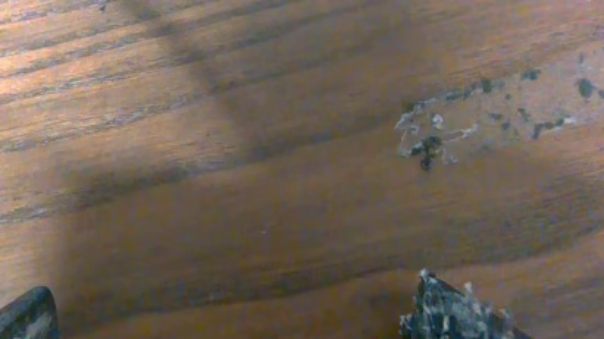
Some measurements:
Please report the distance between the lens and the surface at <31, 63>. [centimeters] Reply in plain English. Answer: Relative to the camera, the surface at <31, 63> sits at a depth of 10.3 cm.
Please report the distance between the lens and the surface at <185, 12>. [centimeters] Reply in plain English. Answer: Relative to the camera, the surface at <185, 12> sits at a depth of 10.9 cm.
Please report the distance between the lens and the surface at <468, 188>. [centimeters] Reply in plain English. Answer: Relative to the camera, the surface at <468, 188> sits at a depth of 10.6 cm.
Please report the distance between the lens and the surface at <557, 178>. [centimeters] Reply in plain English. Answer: Relative to the camera, the surface at <557, 178> sits at a depth of 10.9 cm.
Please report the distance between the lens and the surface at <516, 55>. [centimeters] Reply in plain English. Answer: Relative to the camera, the surface at <516, 55> sits at a depth of 11.4 cm.
